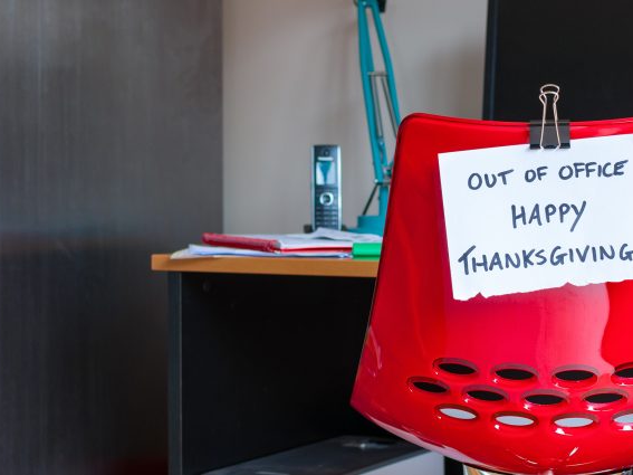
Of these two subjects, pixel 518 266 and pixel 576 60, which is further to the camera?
pixel 576 60

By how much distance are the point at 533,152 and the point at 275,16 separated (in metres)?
1.31

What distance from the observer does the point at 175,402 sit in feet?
4.77

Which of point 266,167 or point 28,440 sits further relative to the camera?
point 266,167

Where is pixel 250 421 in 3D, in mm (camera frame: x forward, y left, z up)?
(1639, 107, -300)

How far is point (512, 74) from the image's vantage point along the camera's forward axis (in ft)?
5.57

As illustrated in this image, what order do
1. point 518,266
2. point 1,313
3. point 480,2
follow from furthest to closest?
point 480,2
point 1,313
point 518,266

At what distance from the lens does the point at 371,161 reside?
2.03 meters

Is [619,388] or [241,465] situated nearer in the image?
[619,388]

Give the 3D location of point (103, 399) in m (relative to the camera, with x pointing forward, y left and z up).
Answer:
(1.80, 0.38, -0.29)

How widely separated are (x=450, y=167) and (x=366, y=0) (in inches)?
43.3

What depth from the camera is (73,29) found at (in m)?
1.75

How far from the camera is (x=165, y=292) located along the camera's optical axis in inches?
76.9

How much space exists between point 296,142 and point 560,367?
1257 mm

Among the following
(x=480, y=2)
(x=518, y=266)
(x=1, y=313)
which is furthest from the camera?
(x=480, y=2)

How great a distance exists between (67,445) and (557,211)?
3.56ft

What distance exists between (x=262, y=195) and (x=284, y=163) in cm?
8

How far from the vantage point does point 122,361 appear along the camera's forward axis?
6.06 ft

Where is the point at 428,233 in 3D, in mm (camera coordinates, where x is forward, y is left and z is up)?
(959, -107, 4)

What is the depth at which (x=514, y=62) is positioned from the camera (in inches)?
66.8

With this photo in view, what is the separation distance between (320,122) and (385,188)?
384 millimetres

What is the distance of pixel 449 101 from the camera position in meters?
1.96

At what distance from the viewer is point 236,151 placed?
217cm
